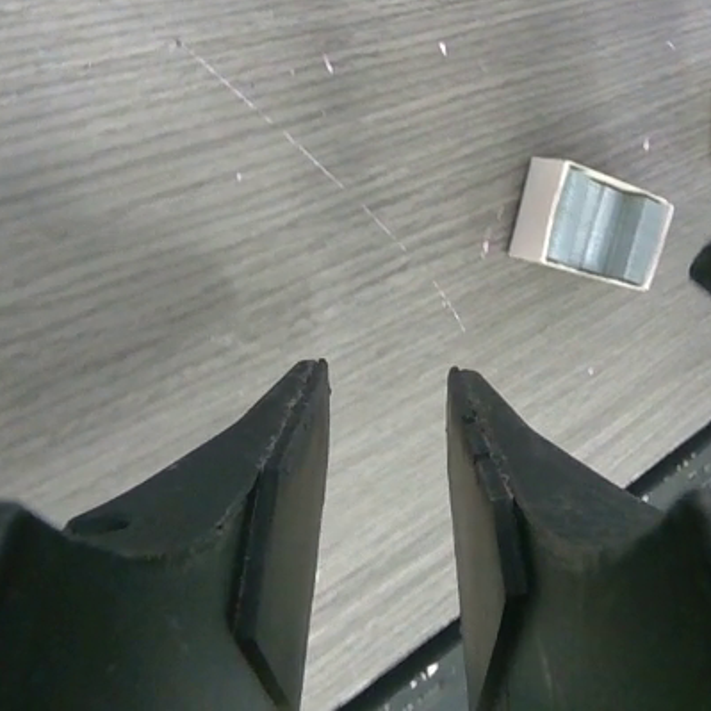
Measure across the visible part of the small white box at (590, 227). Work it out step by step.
Real size ≈ 3.0 cm
Edge pixels: (578, 273), (605, 175)
Size in pixels = √((605 − 578)² + (273 − 175)²) = 102 px
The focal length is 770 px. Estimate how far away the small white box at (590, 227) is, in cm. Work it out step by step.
Distance from the camera = focal length × real size ÷ size in pixels = 770 × 3.0 ÷ 102 = 22.6 cm
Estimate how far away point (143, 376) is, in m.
0.161
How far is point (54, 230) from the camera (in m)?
0.144
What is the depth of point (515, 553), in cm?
6.5
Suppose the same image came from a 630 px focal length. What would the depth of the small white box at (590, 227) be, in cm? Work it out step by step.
Distance from the camera = focal length × real size ÷ size in pixels = 630 × 3.0 ÷ 102 = 18.5 cm
